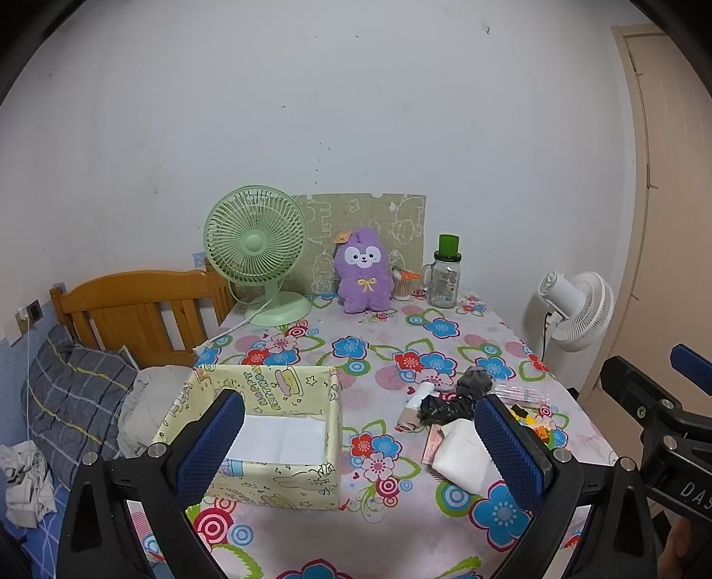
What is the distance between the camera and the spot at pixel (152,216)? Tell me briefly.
The camera sees the spot at pixel (152,216) at a depth of 67.4 cm.
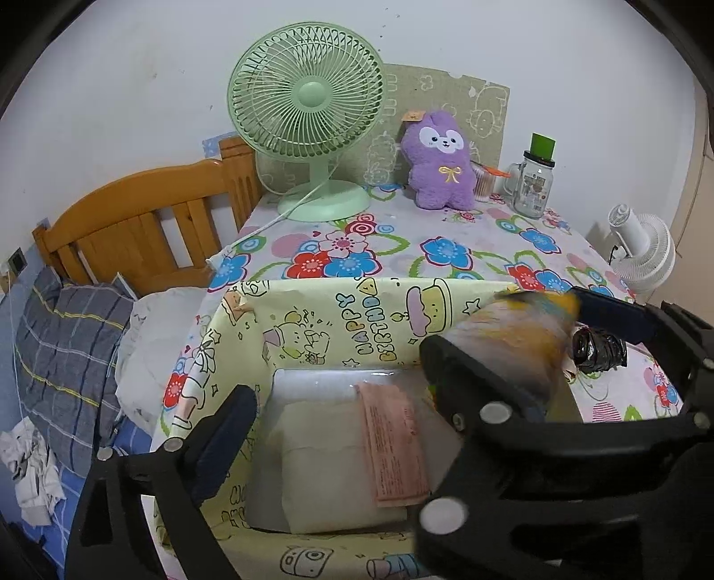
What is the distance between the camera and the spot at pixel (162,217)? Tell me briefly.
The camera sees the spot at pixel (162,217) at a depth of 55.1 cm.
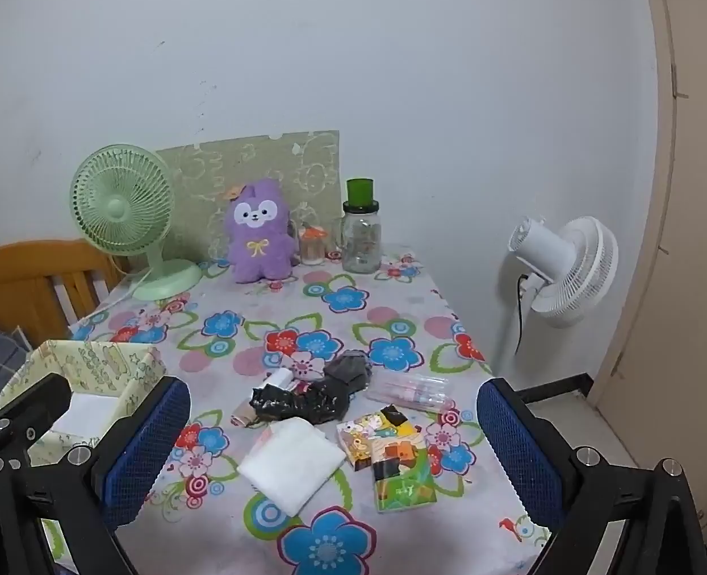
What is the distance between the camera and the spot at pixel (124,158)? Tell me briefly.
The camera sees the spot at pixel (124,158) at a depth of 48.5 cm.
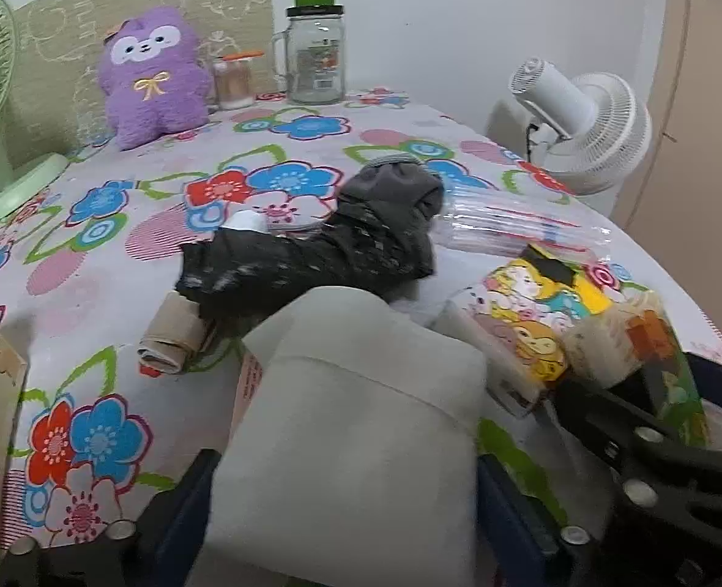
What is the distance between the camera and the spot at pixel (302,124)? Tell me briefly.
The camera sees the spot at pixel (302,124) at a depth of 38.3 cm.
